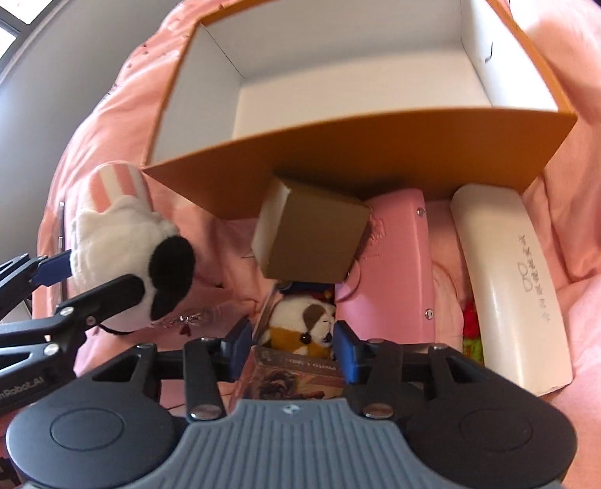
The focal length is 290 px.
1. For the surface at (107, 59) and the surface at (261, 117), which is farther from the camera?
The surface at (107, 59)
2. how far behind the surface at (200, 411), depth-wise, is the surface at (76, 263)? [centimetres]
8.3 cm
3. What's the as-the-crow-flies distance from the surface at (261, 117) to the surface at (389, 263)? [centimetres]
23.4 cm
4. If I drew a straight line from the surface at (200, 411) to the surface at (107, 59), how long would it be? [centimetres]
158.1 cm
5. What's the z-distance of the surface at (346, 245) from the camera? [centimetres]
19.0 cm
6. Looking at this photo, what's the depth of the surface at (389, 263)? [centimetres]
18.7 cm
